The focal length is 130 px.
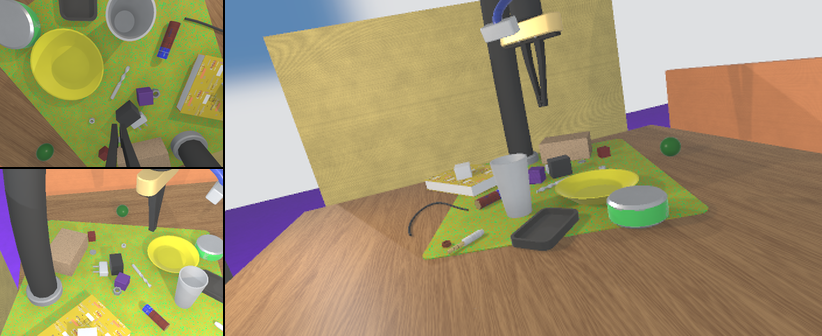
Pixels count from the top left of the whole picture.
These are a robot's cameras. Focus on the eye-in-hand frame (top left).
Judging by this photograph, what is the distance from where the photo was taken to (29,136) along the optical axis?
0.367 m

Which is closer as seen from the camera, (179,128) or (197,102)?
(197,102)

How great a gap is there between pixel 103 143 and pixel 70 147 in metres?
0.098

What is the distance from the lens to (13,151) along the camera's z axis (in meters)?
0.386

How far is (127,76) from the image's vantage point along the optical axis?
0.306m

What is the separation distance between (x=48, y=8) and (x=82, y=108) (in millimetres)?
227

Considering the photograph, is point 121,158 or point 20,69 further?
point 121,158

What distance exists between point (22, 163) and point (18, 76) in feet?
0.906

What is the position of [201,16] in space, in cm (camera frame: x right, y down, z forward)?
(17.6, -13.2, 26.4)

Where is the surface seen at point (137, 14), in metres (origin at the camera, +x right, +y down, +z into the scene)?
(0.046, -0.121, 0.236)

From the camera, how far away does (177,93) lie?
32.0 cm

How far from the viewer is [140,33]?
19.2cm

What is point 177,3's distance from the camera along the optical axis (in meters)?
0.257

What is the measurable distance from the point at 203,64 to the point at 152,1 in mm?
180

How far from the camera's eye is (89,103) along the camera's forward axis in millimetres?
330

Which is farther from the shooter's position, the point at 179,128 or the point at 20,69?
the point at 179,128

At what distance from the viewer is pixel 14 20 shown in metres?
0.236
